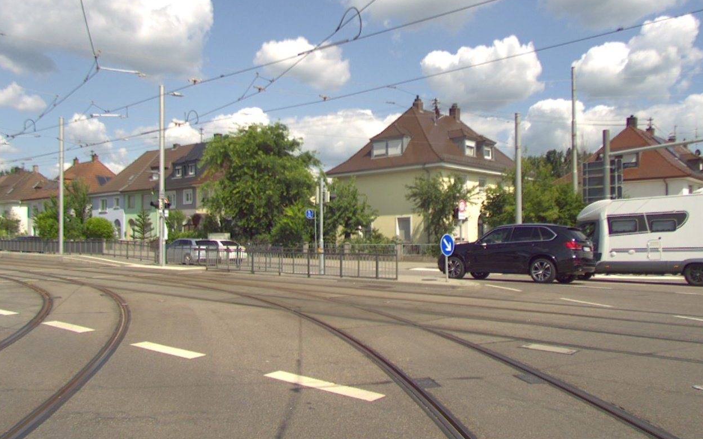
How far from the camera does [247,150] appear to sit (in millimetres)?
40826

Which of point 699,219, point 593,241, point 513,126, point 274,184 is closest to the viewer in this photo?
point 593,241

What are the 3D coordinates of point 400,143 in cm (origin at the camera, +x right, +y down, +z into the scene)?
(339, -515, 3954)

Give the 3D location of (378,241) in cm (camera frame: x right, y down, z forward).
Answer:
(162, 130, 3495)

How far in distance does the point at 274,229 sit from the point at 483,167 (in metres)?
15.0

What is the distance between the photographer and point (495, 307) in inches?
451

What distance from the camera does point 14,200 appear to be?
77.6 metres

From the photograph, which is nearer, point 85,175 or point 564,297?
point 564,297

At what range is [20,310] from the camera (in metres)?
10.6

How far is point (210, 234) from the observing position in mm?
42699

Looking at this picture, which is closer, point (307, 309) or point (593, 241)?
point (307, 309)

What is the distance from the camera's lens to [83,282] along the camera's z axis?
17.5 metres

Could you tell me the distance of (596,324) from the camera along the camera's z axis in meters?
9.08

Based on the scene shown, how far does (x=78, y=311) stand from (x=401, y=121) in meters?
34.0

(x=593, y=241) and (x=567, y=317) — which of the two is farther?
(x=593, y=241)

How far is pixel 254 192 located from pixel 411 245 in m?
11.6

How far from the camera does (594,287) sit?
49.0 ft

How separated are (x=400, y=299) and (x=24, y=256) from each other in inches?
1210

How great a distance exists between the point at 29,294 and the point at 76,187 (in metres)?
55.1

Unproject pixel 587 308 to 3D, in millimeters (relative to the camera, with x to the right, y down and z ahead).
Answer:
(4575, 1675, 11150)

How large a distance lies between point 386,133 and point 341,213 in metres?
8.03

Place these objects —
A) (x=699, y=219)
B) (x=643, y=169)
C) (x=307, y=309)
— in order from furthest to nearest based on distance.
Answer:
(x=643, y=169) > (x=699, y=219) > (x=307, y=309)

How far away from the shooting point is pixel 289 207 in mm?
40852
